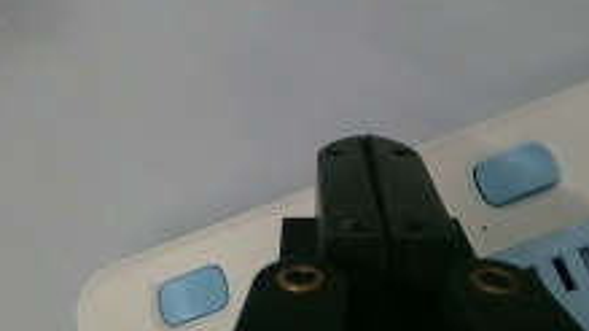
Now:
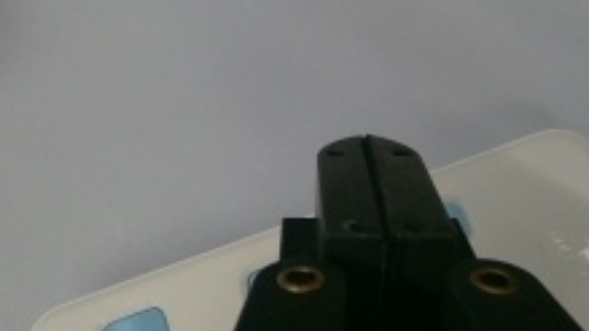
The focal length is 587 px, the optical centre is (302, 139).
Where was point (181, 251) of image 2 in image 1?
[236, 213]
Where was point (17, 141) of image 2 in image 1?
[64, 106]
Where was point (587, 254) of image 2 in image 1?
out of view
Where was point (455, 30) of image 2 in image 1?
out of view
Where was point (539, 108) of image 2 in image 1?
out of view
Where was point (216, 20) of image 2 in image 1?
out of view
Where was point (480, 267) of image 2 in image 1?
on the gripper
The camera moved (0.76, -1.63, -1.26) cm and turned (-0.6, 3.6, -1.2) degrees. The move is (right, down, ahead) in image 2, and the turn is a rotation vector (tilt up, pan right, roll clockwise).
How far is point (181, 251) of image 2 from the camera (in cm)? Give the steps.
Same point in image 1: (236, 213)
Lens distortion: small
Corrected for the turn = (236, 213) rotated by (0.6, -3.6, 1.2) degrees = (197, 206)
Parallax in y = 206 - 251 = -45 px
Pixels from centre = 206 - 139 = 67 px
Depth = (focal length · move down - pixels from centre · move ahead) / parallax = (587 · (-1.63) - 67 · (-1.26)) / (-45) = (-956.81 - (-84.42)) / (-45) = -872.39 / (-45) = 19.4 cm
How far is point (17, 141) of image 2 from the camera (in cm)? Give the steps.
Same point in image 1: (64, 106)
Lens distortion: small
Corrected for the turn = (64, 106) rotated by (0.6, -3.6, 1.2) degrees = (21, 93)
Parallax in y = 93 - 141 = -48 px
Pixels from centre = 93 - 139 = -46 px
Depth = (focal length · move down - pixels from centre · move ahead) / parallax = (587 · (-1.63) - (-46) · (-1.26)) / (-48) = (-956.81 - 57.96) / (-48) = -1014.77 / (-48) = 21.1 cm
